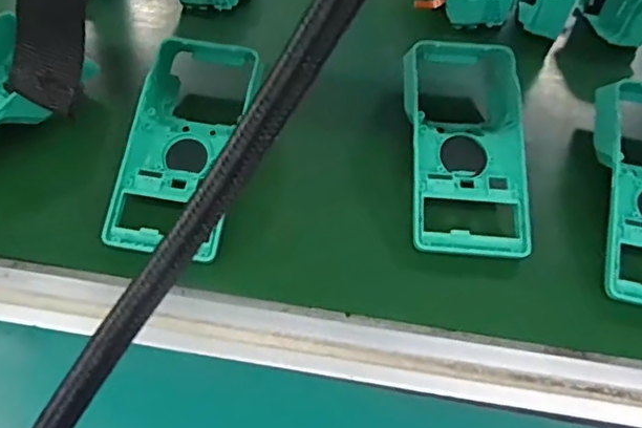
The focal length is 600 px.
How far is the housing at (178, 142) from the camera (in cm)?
45.2
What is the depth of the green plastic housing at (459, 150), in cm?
45.0
